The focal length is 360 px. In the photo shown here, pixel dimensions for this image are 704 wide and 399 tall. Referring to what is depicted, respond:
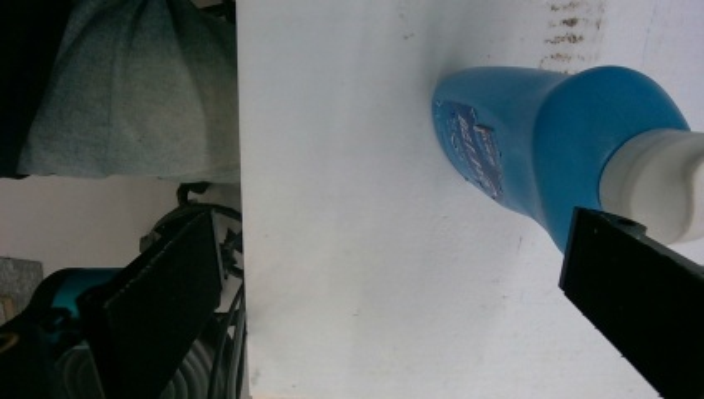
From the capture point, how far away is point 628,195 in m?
0.086

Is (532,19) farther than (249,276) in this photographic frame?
No

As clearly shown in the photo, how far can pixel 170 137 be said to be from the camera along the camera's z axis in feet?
1.148

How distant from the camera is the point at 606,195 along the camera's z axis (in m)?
0.094

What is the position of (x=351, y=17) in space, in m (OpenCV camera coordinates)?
(0.000, -0.129, 0.257)

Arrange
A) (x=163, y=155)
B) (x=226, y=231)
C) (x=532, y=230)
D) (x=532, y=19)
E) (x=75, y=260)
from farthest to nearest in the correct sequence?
(x=75, y=260) > (x=226, y=231) > (x=163, y=155) > (x=532, y=230) > (x=532, y=19)

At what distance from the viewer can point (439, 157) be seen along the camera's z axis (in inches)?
11.26

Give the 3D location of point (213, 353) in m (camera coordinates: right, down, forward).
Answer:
(-0.207, 0.231, 0.538)

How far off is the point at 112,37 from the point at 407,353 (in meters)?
0.386

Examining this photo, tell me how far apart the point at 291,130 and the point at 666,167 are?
0.228 m

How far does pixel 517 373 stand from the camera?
13.76 inches

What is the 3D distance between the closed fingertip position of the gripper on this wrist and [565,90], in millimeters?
79

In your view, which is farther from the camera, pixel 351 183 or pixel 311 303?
pixel 311 303

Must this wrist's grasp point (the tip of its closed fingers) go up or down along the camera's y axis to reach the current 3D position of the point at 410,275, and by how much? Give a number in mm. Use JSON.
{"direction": "down", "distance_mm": 60}

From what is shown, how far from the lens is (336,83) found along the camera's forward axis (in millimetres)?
270

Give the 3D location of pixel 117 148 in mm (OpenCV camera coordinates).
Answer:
(-229, -49, 350)

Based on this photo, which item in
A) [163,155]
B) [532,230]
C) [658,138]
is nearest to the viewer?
[658,138]

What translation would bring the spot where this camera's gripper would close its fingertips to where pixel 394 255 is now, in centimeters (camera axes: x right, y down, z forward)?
(2.8, 4.2, 19.7)

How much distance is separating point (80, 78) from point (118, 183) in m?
0.741

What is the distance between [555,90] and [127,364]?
0.480 feet

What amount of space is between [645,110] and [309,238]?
9.33 inches

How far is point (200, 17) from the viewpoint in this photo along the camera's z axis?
33.3 centimetres

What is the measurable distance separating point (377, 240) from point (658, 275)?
0.787ft

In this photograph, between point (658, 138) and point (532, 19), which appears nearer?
point (658, 138)

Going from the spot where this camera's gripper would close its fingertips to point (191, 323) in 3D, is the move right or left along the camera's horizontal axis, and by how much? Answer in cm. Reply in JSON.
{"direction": "left", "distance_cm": 4.6}

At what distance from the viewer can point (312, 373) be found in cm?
34.4

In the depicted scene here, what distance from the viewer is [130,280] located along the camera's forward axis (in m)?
0.064
